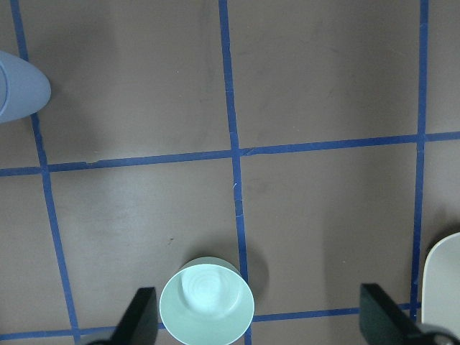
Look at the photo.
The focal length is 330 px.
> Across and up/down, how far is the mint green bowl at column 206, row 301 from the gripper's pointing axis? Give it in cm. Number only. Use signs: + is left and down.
[4.7, 15.4]
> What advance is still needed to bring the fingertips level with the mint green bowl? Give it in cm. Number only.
28.9
